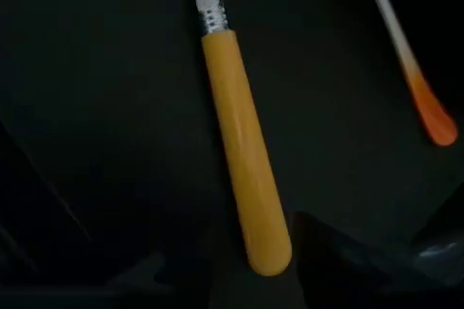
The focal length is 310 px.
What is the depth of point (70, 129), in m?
0.10
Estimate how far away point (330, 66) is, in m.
0.14
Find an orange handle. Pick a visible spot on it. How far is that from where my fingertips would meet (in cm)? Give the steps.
Where the fingertips would meet: at (257, 227), depth ≈ 11.0 cm
Orange handle: at (253, 184), depth ≈ 11.6 cm
Forward = object depth − fingertip depth = 11.6 − 11.0 = 0.6 cm
Right of the fingertips ≈ -0.1 cm
Down from the fingertips ≈ -1.5 cm
Straight-line distance = √(forward² + right² + down²) = √(0.6² + (-0.1)² + (-1.5)²) = 1.6 cm
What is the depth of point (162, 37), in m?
0.12
